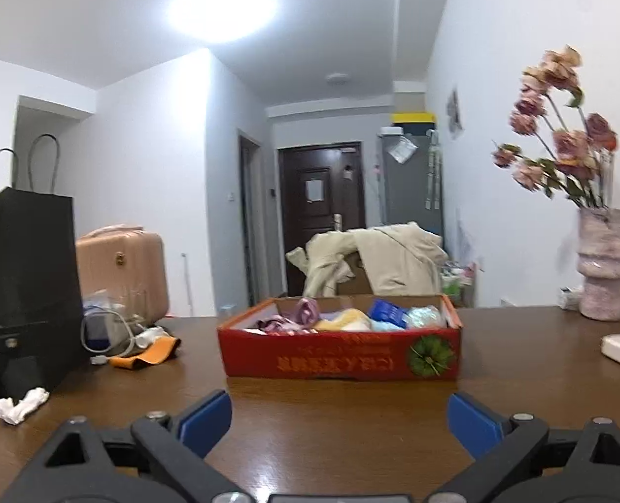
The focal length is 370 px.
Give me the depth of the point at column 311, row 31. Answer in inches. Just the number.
111.6
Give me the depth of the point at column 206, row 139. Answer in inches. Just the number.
117.2
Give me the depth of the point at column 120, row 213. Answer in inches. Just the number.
122.1
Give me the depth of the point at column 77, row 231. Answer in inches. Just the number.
126.3
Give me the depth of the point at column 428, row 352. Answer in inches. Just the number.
16.4
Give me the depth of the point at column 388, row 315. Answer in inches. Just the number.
23.6
